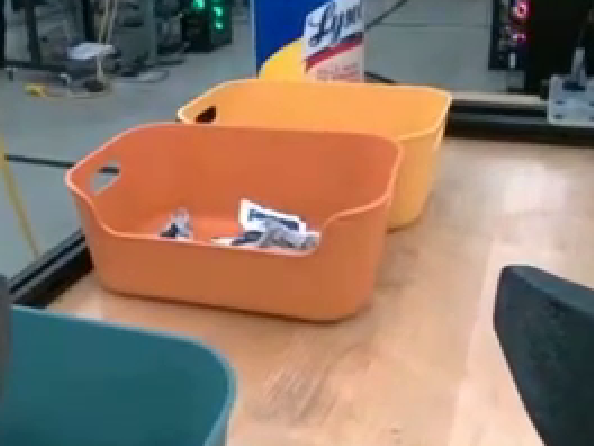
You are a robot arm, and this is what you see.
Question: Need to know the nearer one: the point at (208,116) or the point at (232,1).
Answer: The point at (208,116)

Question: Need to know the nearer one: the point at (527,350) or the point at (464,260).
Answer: The point at (527,350)

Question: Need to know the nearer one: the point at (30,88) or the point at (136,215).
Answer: The point at (136,215)

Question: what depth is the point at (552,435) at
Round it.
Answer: 4 in

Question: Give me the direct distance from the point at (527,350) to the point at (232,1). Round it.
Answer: 172 in

